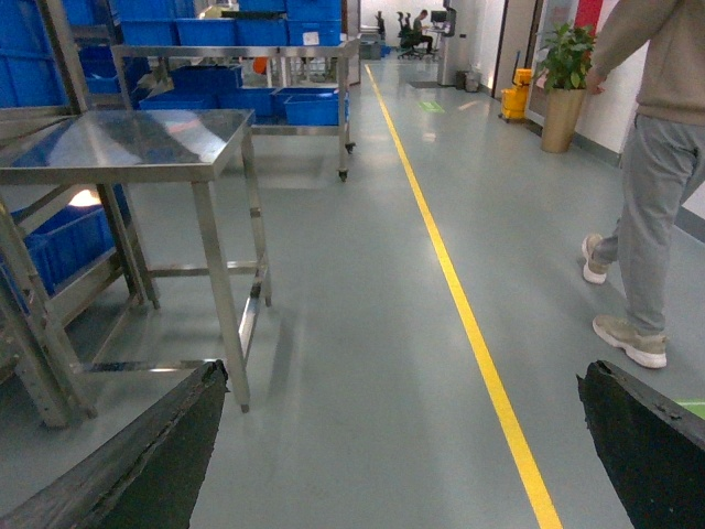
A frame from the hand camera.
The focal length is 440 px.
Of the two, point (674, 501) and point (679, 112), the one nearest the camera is point (674, 501).
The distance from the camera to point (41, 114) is 1.31 m.
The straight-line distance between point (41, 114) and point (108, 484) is 1.62 m.
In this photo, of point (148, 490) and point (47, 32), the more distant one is point (47, 32).
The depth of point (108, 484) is 0.06 m.
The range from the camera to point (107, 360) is 1.58 m.
